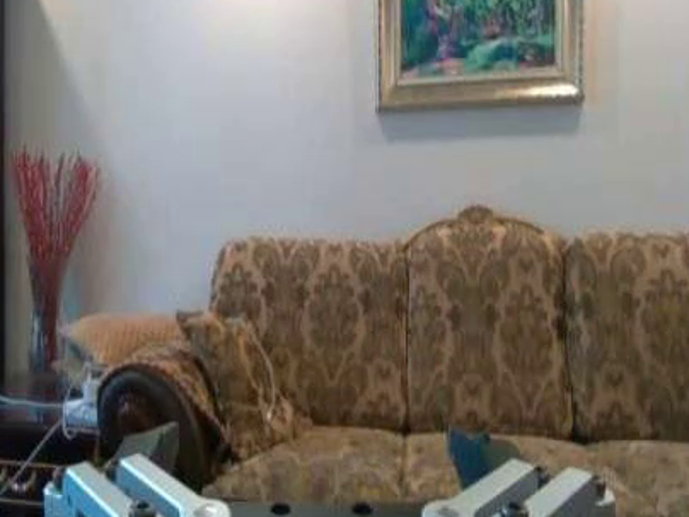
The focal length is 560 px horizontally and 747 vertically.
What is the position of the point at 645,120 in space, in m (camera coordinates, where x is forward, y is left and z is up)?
(2.195, -1.114, 0.387)

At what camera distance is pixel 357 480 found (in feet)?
4.583

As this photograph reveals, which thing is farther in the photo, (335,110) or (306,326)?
(335,110)

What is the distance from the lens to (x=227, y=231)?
236.0cm

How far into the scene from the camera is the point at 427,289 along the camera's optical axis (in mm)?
1988

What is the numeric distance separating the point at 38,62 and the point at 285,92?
1224 mm

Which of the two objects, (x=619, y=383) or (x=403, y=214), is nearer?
(x=619, y=383)

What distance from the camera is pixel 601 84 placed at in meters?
2.217

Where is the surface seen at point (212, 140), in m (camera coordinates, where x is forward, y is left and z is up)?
(2.380, 0.582, 0.389)

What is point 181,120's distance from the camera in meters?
2.397

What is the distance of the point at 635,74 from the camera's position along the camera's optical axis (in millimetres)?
2205

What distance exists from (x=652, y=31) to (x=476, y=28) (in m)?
0.629

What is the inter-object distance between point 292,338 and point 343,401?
9.74 inches

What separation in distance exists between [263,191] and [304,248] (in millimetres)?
390

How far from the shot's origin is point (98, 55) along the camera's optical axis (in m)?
2.445

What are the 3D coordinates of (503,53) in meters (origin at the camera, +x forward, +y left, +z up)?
(2.259, -0.620, 0.605)

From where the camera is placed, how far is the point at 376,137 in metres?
2.308

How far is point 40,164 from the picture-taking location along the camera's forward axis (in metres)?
2.288

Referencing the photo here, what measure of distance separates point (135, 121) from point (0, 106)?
27.05 inches

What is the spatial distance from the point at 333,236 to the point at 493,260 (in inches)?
25.85

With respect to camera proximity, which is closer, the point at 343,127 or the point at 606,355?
the point at 606,355
